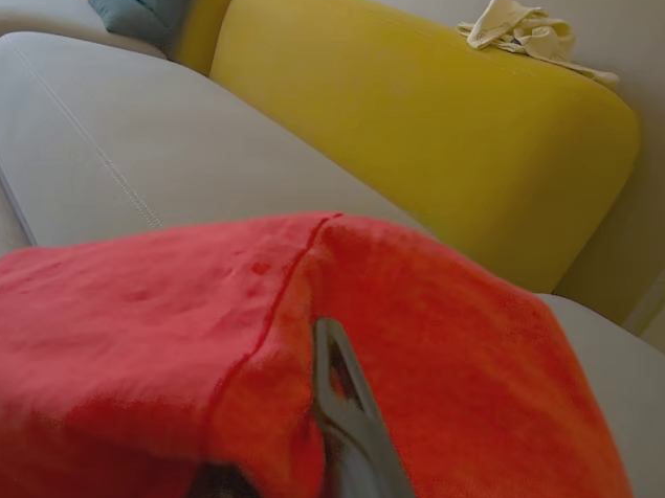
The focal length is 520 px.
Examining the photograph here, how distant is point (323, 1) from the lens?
119.8cm

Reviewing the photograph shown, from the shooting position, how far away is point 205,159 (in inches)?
30.30

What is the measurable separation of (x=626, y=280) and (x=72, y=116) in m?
1.00

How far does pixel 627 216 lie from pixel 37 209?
3.430 feet

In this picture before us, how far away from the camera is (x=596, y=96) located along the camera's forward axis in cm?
82.1

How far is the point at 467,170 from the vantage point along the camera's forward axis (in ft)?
2.88

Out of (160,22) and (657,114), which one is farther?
(160,22)

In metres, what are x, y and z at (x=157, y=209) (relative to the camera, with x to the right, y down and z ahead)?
(-0.212, -0.047, 0.624)

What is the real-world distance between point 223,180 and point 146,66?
596 millimetres

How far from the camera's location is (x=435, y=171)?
3.014 feet

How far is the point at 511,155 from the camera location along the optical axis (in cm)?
83.0

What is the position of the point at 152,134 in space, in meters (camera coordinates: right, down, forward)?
(-0.277, -0.176, 0.790)

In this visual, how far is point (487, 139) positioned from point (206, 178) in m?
0.45

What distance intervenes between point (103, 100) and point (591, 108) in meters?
0.79

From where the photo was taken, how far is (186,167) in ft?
2.37

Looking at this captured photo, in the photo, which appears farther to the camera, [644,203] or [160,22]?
[160,22]

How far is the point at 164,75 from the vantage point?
3.748ft

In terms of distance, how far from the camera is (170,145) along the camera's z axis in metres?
0.77

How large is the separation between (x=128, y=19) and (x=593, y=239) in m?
1.35

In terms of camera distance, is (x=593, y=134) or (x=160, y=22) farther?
(x=160, y=22)

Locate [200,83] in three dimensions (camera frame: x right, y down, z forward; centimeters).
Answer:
(-30.7, -38.6, 120.0)
